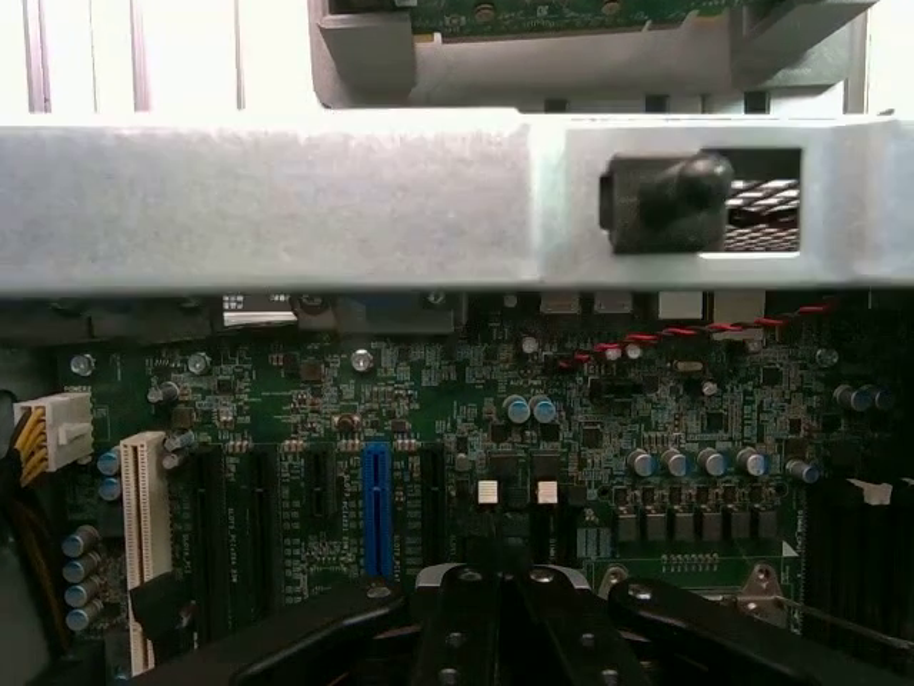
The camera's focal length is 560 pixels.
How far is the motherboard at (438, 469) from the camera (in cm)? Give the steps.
Physical size ~ 30.2 cm
Endpoints: (67, 509), (870, 423)
Size in the image = sqrt((870 - 67)**2 + (509 - 423)**2) = 808 px
Depth = focal length * physical size / size in the image = 560 * 30.2 / 808 = 20.9 cm
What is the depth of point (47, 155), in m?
0.051
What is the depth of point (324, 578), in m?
0.210
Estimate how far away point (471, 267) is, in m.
0.053
